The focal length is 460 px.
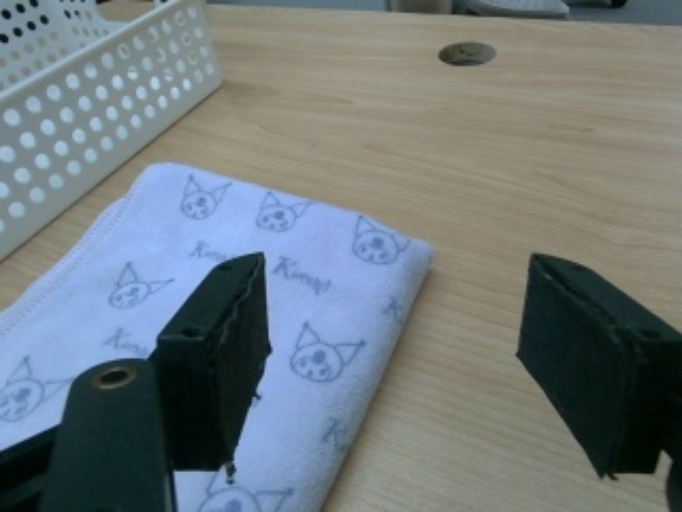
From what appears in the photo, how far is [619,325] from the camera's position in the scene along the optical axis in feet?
0.230

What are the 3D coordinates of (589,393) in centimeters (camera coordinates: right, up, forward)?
(4.2, -2.3, 7.6)

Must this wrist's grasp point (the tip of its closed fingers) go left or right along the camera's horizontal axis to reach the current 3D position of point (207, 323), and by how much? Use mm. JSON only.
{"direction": "left", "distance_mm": 33}

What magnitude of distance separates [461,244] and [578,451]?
113 mm

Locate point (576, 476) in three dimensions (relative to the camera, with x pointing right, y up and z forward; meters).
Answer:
(0.083, -0.078, 0.159)

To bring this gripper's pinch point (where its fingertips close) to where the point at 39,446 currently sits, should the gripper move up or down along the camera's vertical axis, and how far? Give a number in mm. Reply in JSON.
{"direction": "down", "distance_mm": 19}

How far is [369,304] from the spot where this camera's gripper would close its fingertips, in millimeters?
83

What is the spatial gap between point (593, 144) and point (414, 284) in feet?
0.567

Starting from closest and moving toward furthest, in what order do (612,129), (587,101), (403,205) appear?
(403,205) → (612,129) → (587,101)

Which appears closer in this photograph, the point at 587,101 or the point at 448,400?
the point at 448,400

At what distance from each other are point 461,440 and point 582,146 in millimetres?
210

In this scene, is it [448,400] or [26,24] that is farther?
[26,24]

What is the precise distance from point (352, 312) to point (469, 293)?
64 mm

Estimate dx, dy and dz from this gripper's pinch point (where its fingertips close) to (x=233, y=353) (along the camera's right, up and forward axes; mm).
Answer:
(-30, -10, -34)

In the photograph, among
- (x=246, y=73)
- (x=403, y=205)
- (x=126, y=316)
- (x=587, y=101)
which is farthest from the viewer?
(x=246, y=73)

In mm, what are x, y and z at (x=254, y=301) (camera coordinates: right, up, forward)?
(-17, -9, 92)

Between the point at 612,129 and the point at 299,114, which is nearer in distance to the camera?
the point at 612,129

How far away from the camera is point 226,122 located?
37.1cm

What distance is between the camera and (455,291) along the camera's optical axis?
22.3 cm

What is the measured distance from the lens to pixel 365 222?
21.7 cm

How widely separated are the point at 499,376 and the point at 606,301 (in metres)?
0.122

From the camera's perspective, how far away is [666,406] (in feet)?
0.220

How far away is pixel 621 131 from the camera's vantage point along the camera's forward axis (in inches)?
11.56

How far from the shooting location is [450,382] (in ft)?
0.627

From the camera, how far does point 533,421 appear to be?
175 mm

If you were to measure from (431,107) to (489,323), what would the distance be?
7.75 inches

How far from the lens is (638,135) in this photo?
288 millimetres
